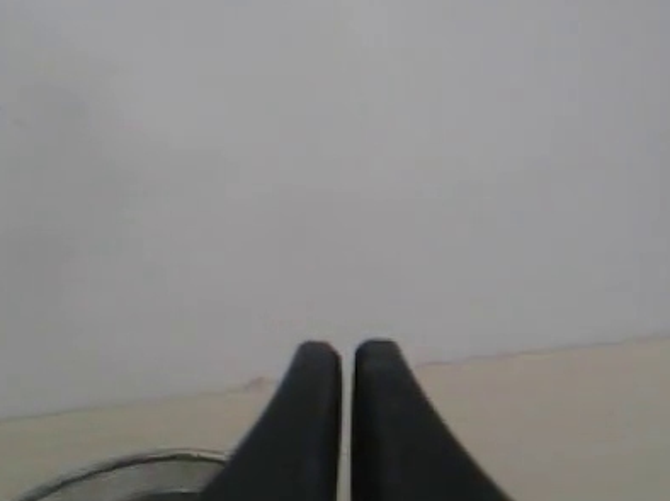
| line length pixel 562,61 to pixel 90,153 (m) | 0.374 |
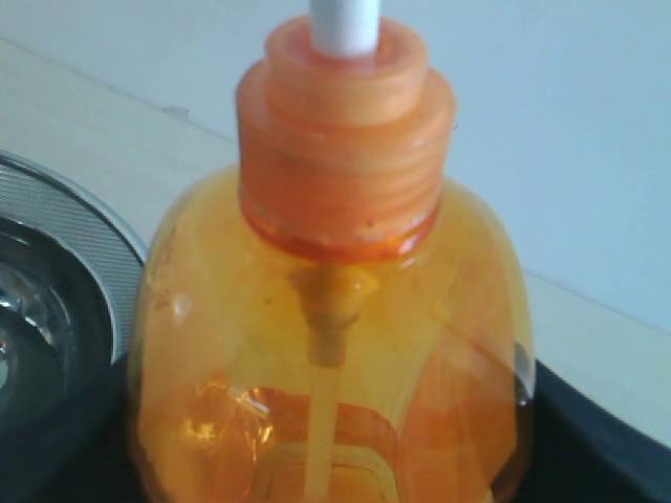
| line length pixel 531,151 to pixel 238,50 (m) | 0.235 |
